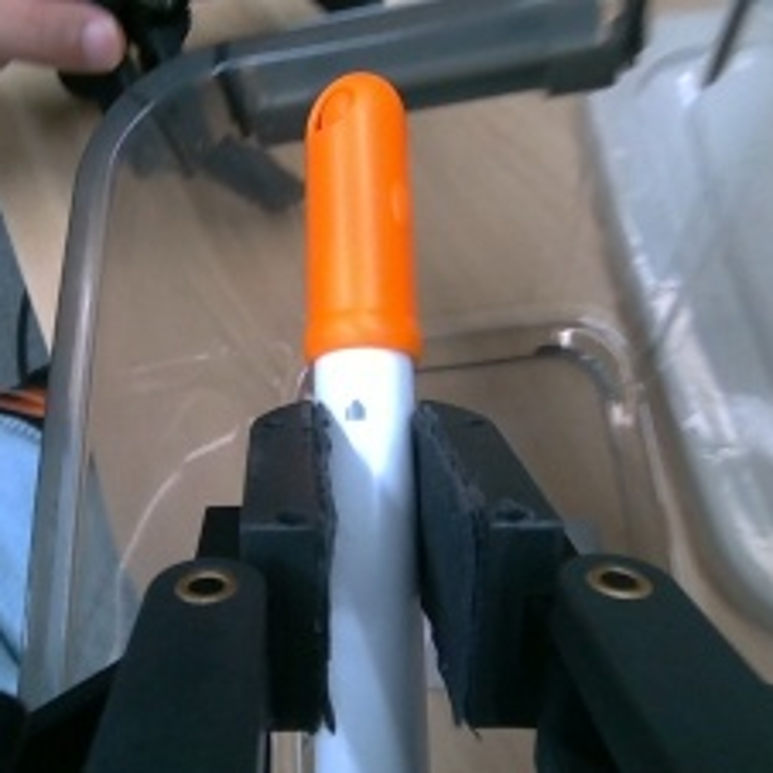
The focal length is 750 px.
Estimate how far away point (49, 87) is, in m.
0.364
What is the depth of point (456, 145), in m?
0.304
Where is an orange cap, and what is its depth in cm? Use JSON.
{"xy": [357, 162], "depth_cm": 12.2}
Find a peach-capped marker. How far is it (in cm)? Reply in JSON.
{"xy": [360, 330], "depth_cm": 10.9}
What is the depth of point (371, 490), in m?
0.097
